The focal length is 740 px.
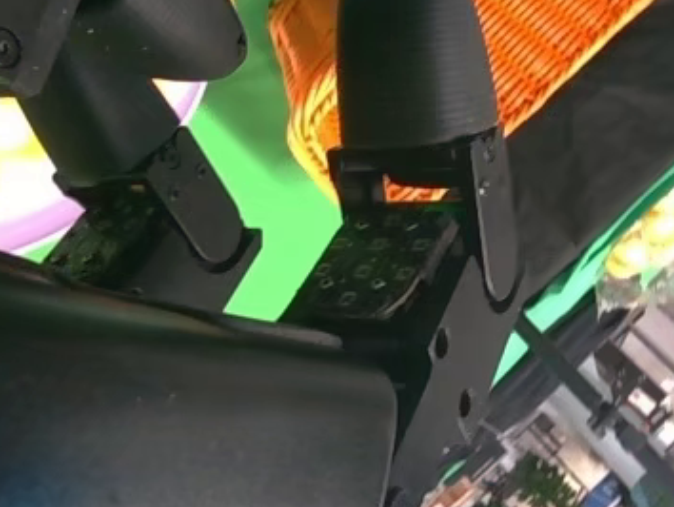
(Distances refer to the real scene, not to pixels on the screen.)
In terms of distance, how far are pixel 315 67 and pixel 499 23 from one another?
0.202 meters

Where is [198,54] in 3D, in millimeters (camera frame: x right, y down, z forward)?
(-19, -28, 105)

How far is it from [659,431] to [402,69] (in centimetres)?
142.0

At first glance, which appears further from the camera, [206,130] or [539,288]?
[539,288]

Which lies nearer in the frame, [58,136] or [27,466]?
[27,466]

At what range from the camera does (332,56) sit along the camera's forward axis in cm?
31.0

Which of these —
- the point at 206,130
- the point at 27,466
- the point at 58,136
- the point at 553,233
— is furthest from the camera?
the point at 553,233

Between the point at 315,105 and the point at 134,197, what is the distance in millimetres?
202

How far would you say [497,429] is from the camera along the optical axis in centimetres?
127.1

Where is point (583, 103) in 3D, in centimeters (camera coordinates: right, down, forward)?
(32.2, -19.5, 93.7)

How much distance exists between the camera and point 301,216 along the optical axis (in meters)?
0.517

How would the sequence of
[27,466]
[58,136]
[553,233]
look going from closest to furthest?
1. [27,466]
2. [58,136]
3. [553,233]

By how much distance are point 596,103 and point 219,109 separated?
67.7 centimetres

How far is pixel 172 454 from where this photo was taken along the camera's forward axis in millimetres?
59

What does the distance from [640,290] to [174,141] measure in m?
1.008

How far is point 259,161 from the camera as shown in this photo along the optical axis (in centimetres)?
44.7

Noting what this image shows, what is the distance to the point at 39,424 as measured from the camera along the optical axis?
5.1 cm

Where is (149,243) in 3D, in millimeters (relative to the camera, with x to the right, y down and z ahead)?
(-30, -2, 120)

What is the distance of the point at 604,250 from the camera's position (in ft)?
3.098

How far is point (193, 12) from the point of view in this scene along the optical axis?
0.319 ft

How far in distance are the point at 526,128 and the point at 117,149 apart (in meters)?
0.900

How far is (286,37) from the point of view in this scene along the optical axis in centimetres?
35.4

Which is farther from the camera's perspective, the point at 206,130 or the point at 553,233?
the point at 553,233
